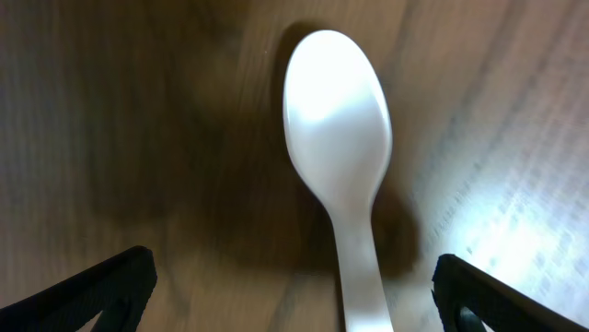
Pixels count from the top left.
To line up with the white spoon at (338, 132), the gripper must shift right.
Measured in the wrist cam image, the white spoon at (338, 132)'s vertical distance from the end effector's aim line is 4.0 cm up.
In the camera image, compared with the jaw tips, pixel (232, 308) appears lower.
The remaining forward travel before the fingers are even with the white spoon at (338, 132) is 2.1 cm.
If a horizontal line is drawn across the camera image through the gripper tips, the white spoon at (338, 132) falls above it.
